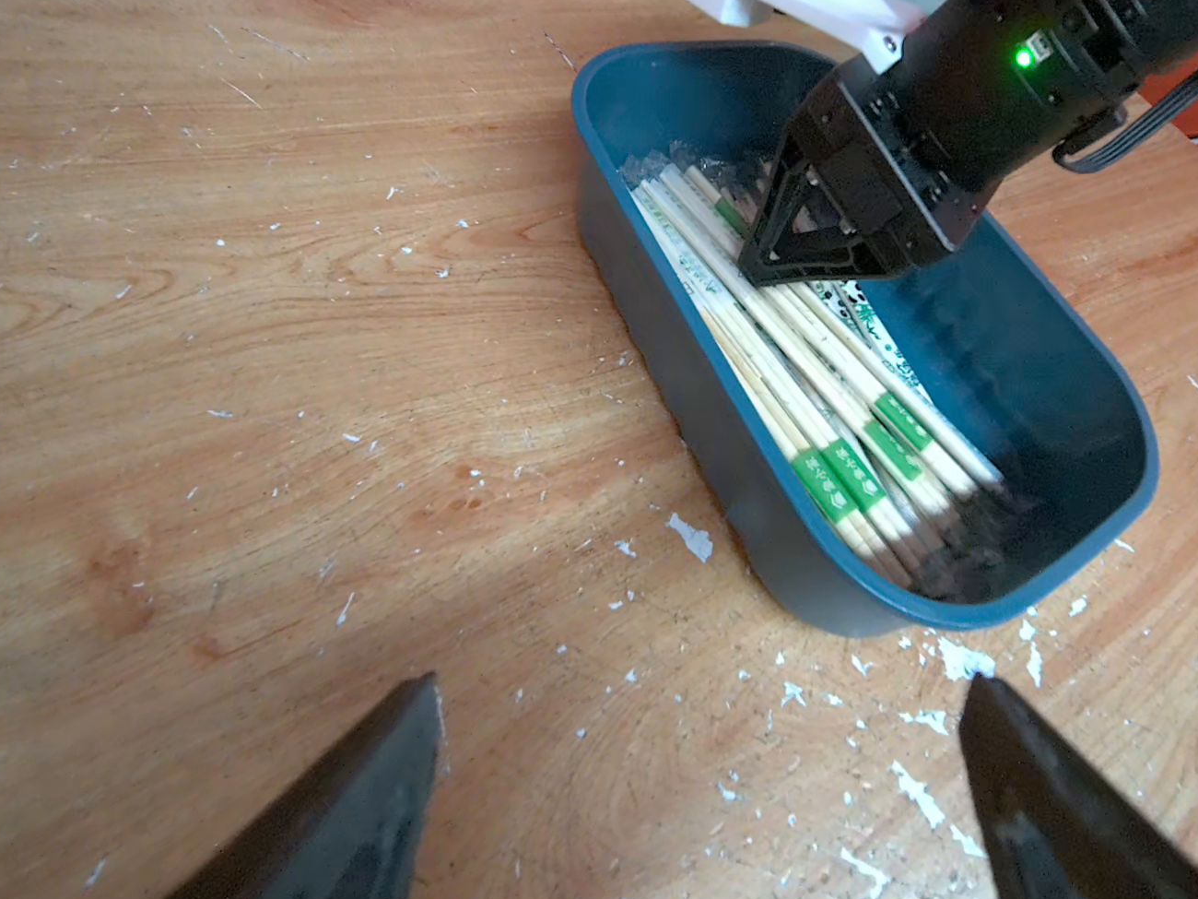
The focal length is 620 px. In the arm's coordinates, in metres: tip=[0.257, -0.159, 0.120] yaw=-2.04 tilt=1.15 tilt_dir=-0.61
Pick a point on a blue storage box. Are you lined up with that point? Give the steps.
Blue storage box: at (1019, 375)
Where the gripper would land if lowered vertically: (586, 784)
Error right in the image ≈ 0.172 m
Error up in the image ≈ 0.142 m
Image right, in the arm's axes = (cos(yaw), sin(yaw)) = (cos(-2.04), sin(-2.04)) = (-0.452, -0.892)
Image up, in the arm's axes = (-sin(yaw), cos(yaw)) = (0.892, -0.452)
Move = error right · image right + error up · image up = 0.172 · (-0.452, -0.892) + 0.142 · (0.892, -0.452) = (0.049, -0.218) m
Goal = tip + move = (0.257, -0.159) + (0.049, -0.218) = (0.306, -0.377) m
Length of the move = √(0.049² + (-0.218)²) = 0.223 m
Lined up (within 0.02 m)? 0.223 ≥ 0.02, so no
